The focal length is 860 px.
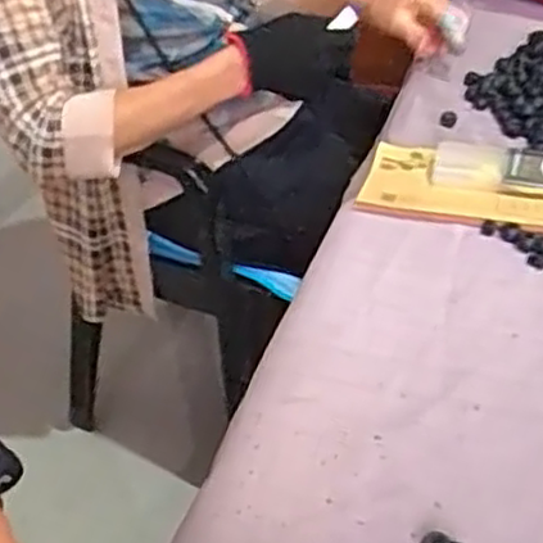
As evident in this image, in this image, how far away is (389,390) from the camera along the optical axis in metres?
0.518

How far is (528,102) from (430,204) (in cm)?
25.2

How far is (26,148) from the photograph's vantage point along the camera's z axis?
2.820 feet

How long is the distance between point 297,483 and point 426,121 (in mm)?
554

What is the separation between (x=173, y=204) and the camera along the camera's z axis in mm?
1006

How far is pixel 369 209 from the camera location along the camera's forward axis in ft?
2.288

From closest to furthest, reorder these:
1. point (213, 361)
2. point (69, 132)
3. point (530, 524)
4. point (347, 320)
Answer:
point (530, 524) < point (347, 320) < point (69, 132) < point (213, 361)

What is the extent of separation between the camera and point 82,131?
2.812 feet

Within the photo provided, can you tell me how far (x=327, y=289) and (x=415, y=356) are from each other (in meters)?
0.089

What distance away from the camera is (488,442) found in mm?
482

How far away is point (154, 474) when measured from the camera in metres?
1.195

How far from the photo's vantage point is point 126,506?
1.156m

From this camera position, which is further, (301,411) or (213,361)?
(213,361)

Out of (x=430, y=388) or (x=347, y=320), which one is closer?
(x=430, y=388)

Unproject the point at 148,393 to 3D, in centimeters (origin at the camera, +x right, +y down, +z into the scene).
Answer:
(-21.4, 21.1, 146.6)

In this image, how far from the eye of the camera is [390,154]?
0.800 meters

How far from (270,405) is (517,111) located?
50.0cm

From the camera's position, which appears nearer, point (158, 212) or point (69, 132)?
point (69, 132)

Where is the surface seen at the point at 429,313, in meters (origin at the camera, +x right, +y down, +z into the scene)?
(0.106, 0.029, 0.584)

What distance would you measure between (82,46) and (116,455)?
0.585m

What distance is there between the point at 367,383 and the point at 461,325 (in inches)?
3.53

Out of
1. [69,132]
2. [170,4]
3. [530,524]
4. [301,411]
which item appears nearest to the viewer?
[530,524]

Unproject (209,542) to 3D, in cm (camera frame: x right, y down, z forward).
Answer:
(-3.1, 13.6, 42.3)
